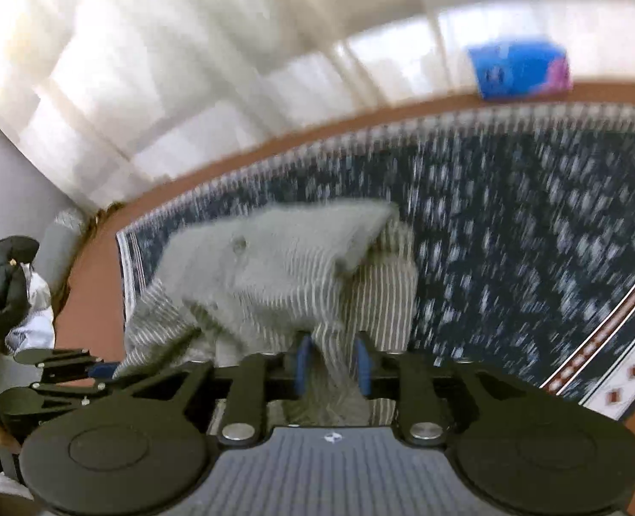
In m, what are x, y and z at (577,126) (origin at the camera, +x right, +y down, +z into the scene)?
(0.264, -0.140, 0.225)

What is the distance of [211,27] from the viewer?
1.204ft

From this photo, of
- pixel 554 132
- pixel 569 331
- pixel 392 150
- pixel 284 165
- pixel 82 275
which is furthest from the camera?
pixel 82 275

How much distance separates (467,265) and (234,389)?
192mm

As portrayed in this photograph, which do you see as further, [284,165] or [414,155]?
[284,165]

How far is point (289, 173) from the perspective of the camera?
0.407 metres

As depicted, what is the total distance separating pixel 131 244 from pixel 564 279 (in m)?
0.669

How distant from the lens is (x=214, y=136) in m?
0.564

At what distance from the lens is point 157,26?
1.199ft

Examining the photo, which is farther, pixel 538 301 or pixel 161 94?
pixel 161 94

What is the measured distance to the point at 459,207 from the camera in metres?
0.246

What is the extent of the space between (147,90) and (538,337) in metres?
0.678

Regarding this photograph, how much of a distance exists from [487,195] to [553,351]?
142 mm

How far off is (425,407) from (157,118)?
68.1 cm

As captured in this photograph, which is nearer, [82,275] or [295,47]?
[295,47]

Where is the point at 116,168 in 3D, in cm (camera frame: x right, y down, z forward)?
(-54.9, -24.8, 71.9)

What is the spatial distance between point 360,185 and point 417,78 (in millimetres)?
203

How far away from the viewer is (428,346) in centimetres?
19.5

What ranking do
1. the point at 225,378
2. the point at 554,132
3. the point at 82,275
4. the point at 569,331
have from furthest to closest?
the point at 82,275 > the point at 554,132 > the point at 569,331 > the point at 225,378

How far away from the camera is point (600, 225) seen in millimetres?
171

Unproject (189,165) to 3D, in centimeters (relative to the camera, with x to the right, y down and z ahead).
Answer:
(-28.9, -20.9, 65.6)

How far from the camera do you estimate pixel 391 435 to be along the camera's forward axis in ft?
0.181

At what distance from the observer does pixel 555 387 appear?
13.6cm
